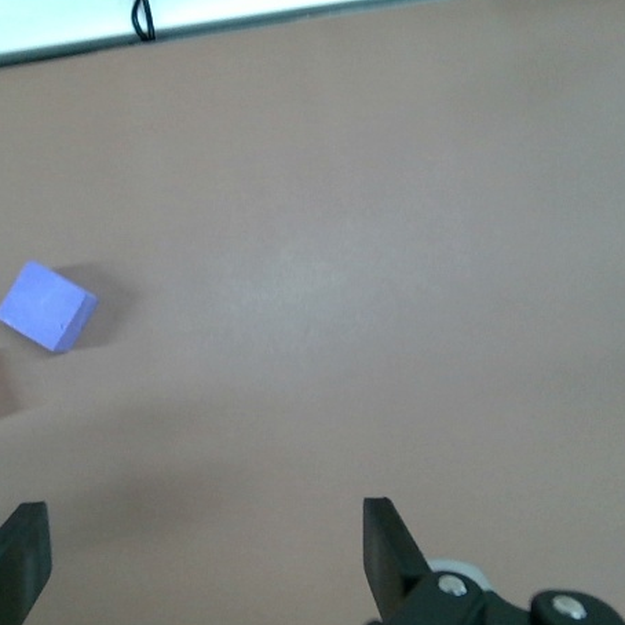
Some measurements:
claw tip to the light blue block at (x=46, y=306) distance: 13.5 inches
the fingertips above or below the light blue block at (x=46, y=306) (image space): below
